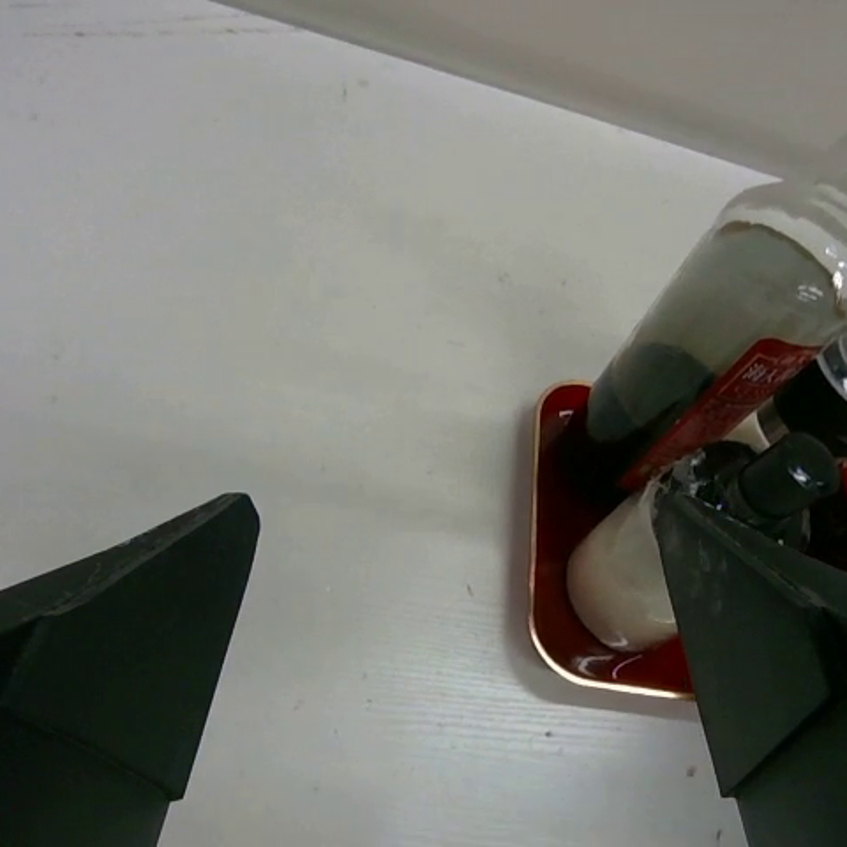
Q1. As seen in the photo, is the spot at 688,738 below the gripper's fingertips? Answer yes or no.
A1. Yes

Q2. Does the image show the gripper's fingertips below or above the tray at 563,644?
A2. Above

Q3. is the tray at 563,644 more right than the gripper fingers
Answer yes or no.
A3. Yes

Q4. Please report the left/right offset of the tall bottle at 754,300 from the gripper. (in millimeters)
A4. right: 105

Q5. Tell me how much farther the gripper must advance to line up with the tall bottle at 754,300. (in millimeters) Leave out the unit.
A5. 112

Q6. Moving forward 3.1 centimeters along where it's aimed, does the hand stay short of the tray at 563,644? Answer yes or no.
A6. Yes

